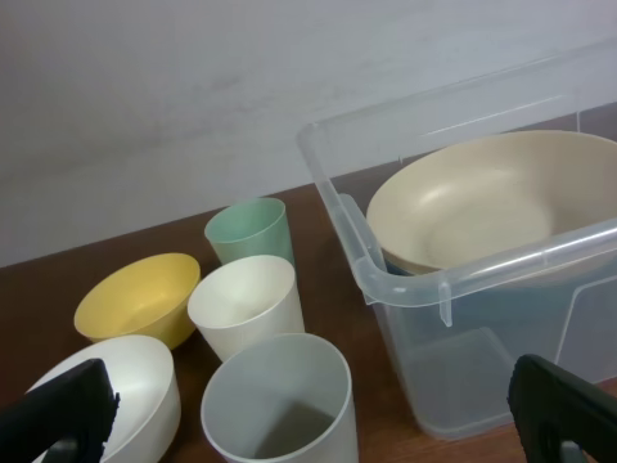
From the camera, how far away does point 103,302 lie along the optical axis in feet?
1.35

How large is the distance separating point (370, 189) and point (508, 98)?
160mm

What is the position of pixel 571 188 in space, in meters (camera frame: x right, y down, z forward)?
(0.226, -0.037, 0.353)

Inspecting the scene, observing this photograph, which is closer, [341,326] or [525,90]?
[341,326]

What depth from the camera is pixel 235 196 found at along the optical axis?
62.3cm

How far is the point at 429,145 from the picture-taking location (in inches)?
16.52

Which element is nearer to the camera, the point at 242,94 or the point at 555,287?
the point at 555,287

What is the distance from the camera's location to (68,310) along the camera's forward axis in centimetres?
48.7

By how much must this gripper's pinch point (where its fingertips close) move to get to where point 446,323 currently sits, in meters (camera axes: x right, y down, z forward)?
(0.059, 0.006, 0.085)

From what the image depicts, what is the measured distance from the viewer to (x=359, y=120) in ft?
1.31

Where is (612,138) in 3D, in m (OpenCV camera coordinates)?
(0.323, -0.099, 0.434)

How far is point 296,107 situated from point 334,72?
0.225ft

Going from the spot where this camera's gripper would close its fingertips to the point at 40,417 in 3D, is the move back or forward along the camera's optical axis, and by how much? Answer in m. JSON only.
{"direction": "back", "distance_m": 0.024}

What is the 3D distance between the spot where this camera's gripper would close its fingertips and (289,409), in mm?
175

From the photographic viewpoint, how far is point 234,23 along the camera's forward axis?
521mm

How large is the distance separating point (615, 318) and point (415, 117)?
255 millimetres

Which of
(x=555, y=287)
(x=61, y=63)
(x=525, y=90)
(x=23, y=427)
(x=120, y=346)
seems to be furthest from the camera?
(x=61, y=63)

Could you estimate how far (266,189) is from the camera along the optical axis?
624 millimetres

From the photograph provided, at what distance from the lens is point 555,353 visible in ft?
0.71

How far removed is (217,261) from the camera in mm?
497

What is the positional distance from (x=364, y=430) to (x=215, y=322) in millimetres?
125

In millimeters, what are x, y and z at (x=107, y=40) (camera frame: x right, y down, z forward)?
(-249, -236, 518)

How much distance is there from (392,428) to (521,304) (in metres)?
0.13

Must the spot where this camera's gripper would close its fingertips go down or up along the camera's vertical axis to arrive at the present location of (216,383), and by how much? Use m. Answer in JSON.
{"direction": "down", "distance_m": 0.045}

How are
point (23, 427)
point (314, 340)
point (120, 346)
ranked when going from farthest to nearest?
point (120, 346)
point (314, 340)
point (23, 427)

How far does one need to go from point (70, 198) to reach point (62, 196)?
0.01 metres

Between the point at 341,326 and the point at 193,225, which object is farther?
the point at 193,225
